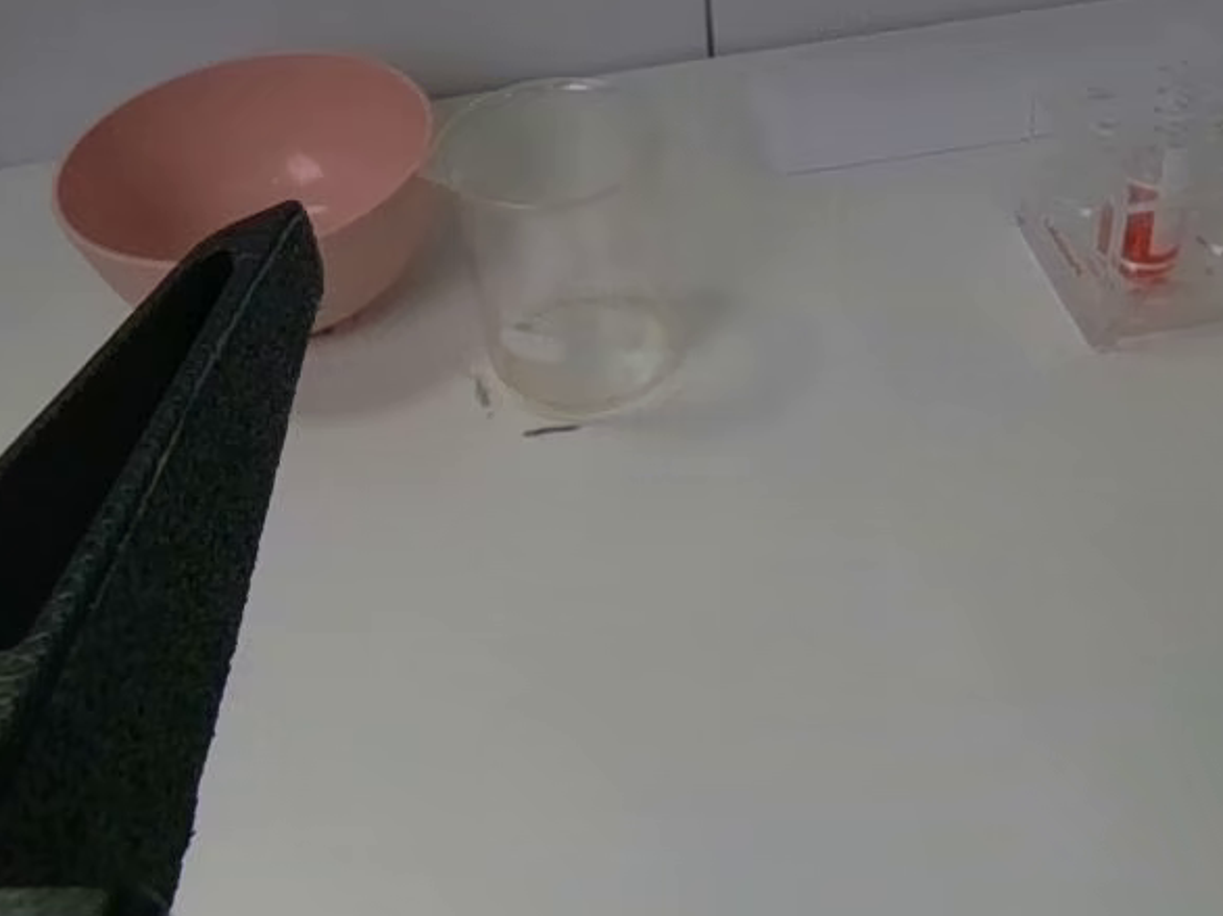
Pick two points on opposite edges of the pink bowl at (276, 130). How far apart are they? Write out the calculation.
Physical span ≈ 14.2 cm
Edges: (55, 191), (437, 191)
Apparent span = 437 − 55 = 382 px
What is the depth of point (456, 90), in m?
0.70
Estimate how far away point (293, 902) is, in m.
0.38
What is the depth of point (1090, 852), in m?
0.38
